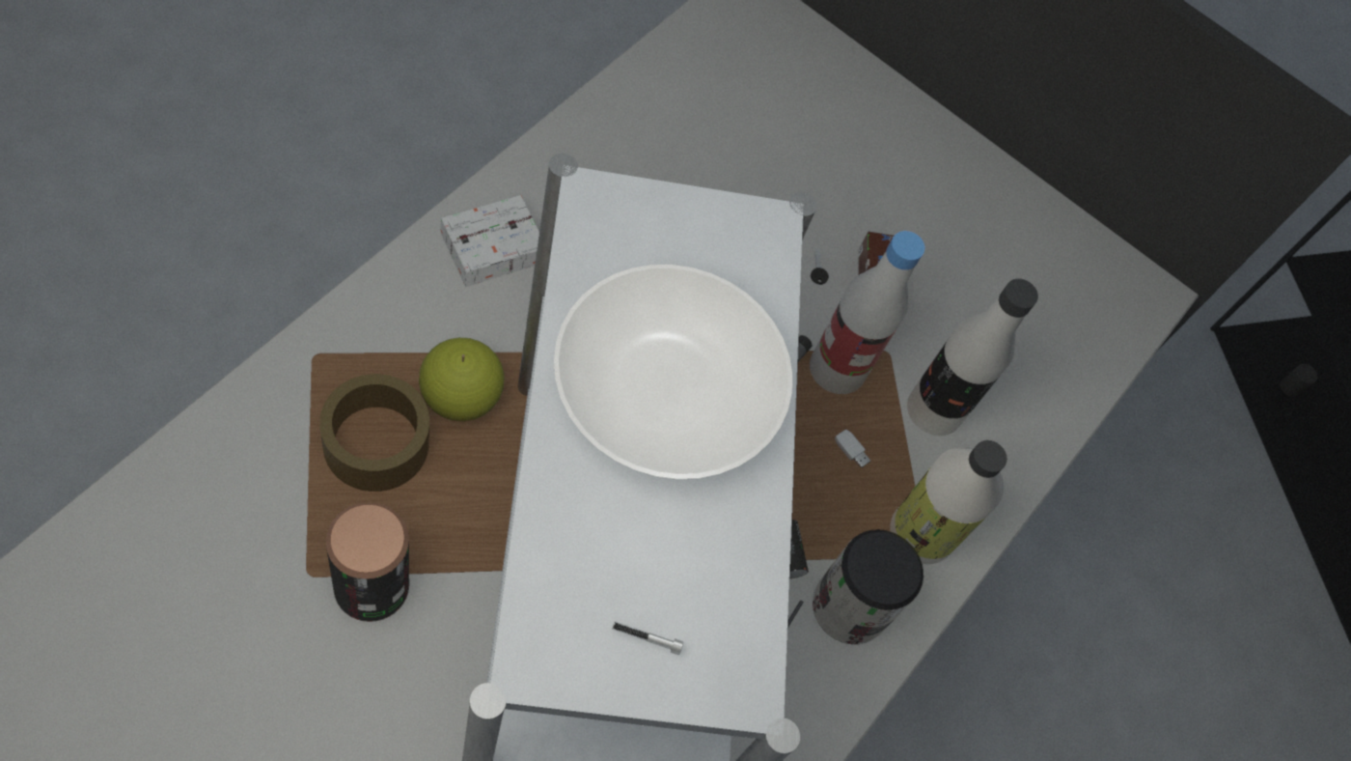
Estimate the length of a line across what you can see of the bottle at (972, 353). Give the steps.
Physical span ≈ 5.7 cm
Endpoints: (951, 336), (999, 375)
Span in the image = √((999 - 951)² + (375 - 336)²) = 62 px
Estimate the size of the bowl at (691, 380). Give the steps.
Physical span ≈ 16.2 cm
Endpoints: (565, 317), (780, 425)
Span in the image = √((780 - 565)² + (425 - 317)²) = 241 px
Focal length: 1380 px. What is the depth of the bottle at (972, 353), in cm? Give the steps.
Depth = focal length × physical span / span in the image = 1380 × 5.7 / 62 = 126.9 cm
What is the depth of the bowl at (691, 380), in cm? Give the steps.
Depth = focal length × physical span / span in the image = 1380 × 16.2 / 241 = 92.8 cm
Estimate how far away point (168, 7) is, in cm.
231.1
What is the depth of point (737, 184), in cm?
149.9
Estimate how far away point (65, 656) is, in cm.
115.7
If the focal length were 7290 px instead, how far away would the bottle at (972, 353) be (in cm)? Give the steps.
Depth = focal length × physical span / span in the image = 7290 × 5.7 / 62 = 670.2 cm
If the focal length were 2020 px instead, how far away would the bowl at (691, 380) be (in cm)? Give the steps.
Depth = focal length × physical span / span in the image = 2020 × 16.2 / 241 = 135.8 cm
